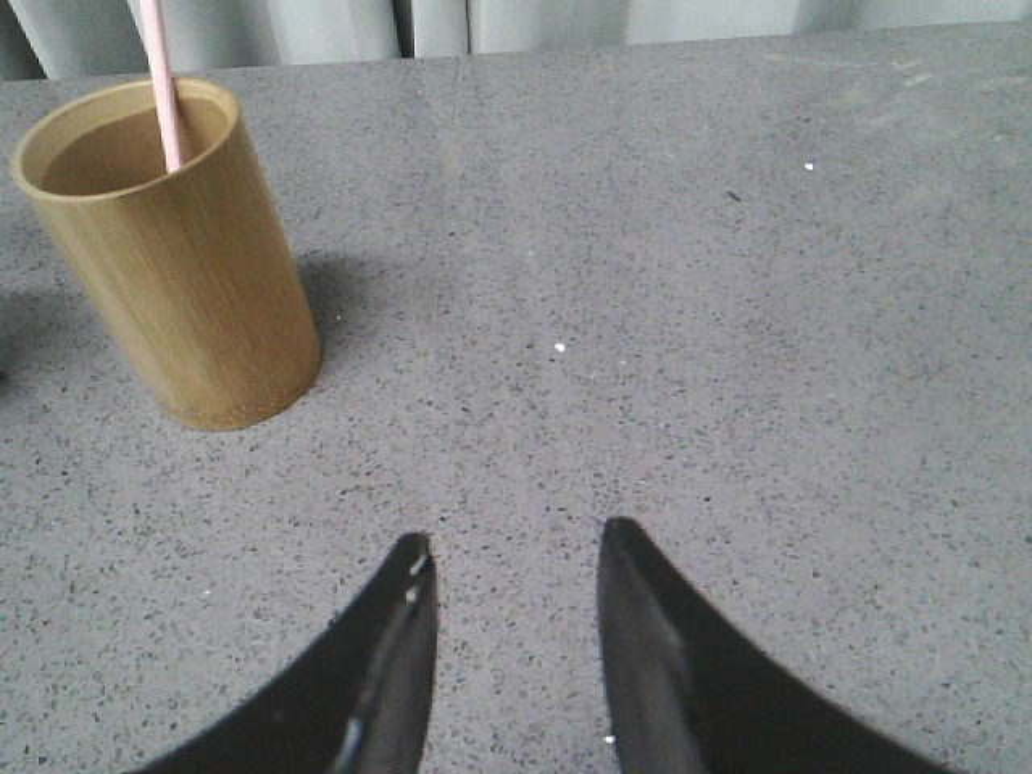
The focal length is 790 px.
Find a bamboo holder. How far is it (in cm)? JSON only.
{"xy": [176, 266], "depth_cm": 28.8}
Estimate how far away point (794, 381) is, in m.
0.359
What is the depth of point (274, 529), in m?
0.324
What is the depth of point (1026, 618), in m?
0.281
